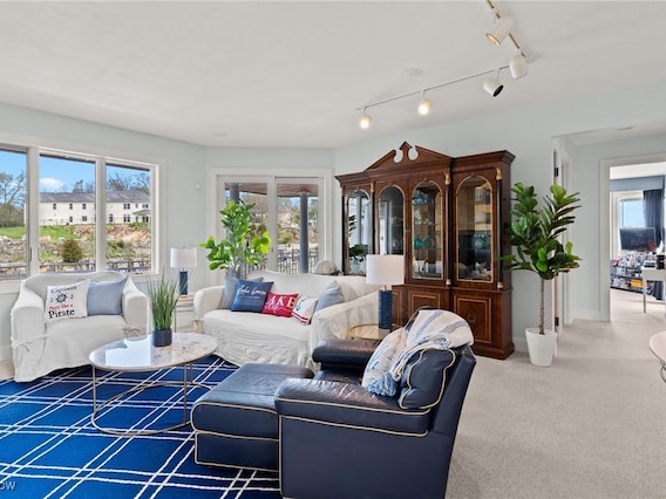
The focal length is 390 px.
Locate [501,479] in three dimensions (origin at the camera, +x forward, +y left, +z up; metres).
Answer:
(2.00, -0.86, -1.18)

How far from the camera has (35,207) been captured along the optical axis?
4209mm

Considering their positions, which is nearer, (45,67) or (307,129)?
(45,67)

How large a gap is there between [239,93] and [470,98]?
228 centimetres

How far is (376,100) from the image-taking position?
3907 mm

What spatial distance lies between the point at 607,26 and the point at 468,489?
2.97 metres

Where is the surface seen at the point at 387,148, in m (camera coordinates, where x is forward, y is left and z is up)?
(5.37, -0.75, 1.40)

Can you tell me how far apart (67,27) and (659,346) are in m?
3.85

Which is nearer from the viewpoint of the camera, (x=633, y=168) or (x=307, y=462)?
(x=307, y=462)

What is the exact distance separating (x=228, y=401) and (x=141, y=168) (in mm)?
4212

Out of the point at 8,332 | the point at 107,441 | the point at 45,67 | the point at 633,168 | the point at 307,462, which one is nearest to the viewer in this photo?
the point at 307,462

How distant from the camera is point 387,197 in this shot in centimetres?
482

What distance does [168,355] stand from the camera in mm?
2605

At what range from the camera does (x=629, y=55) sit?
3.03 meters

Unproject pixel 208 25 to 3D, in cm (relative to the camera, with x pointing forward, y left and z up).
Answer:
(247, 80, 144)

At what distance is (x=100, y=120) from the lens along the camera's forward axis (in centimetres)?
446

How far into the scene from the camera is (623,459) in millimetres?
2191

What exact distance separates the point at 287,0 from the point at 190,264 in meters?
3.22

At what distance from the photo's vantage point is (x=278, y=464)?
1956mm

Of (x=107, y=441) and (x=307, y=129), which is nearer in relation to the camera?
(x=107, y=441)

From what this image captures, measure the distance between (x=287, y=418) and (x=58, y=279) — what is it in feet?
11.6

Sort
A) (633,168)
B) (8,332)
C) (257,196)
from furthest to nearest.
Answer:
(633,168), (257,196), (8,332)

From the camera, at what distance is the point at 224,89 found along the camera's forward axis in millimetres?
3568
